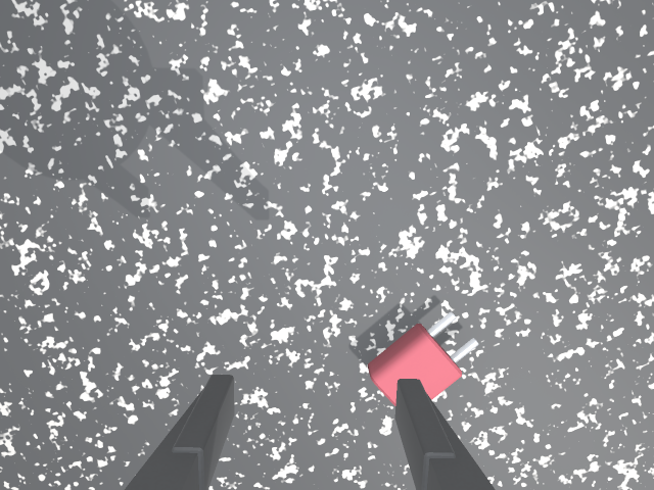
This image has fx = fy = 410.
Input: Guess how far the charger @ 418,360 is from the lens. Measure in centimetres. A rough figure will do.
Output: Somewhere near 20 centimetres.
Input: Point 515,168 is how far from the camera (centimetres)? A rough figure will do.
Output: Somewhere near 21 centimetres.
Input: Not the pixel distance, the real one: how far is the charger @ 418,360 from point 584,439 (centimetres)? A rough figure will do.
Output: That's roughly 12 centimetres.
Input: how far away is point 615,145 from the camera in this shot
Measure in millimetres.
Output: 210 millimetres or so.
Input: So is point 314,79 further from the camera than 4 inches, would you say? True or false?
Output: true
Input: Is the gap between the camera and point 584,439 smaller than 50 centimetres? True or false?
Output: true
